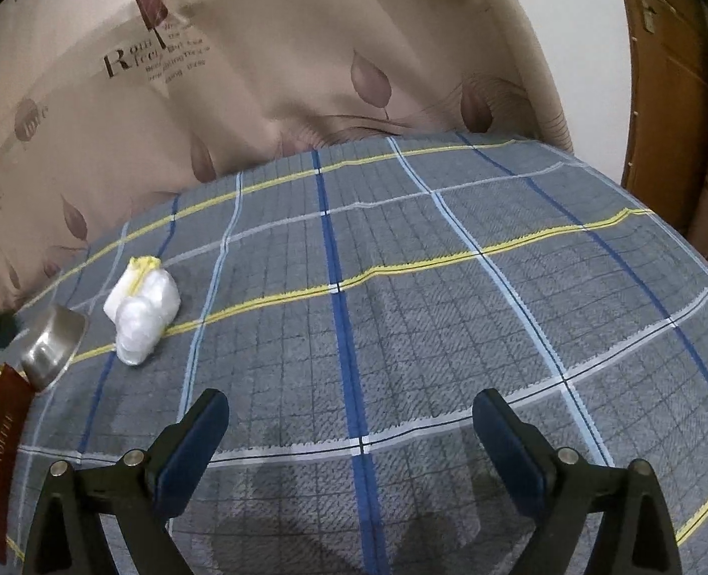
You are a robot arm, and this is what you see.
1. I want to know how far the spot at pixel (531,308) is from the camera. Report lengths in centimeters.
Close to 15.8 centimeters.
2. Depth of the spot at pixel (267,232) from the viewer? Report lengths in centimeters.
Approximately 28.7 centimeters.
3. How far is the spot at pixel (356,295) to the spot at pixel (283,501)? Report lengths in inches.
About 5.1 inches apart.
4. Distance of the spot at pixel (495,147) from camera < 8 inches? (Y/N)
N.
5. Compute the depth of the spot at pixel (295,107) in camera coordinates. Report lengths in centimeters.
I'd say 36.1 centimeters.
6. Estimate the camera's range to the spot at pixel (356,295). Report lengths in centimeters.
That's 19.8 centimeters.
